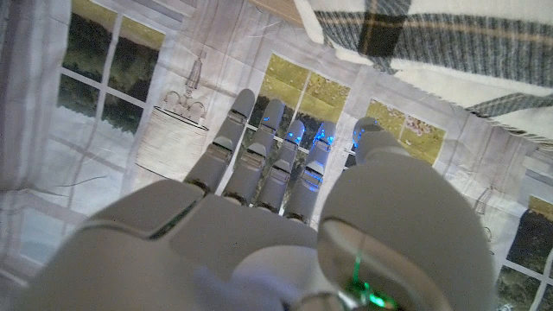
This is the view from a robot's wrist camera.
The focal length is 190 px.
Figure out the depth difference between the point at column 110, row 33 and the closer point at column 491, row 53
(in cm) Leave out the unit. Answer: 18.3
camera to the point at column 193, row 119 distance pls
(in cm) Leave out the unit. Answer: 35.3
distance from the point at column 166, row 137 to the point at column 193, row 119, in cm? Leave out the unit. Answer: 6.2
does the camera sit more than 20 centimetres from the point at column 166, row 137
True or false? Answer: true
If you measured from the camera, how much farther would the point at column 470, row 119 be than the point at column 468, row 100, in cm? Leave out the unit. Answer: 14.2
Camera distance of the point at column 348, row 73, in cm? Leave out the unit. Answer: 33.9
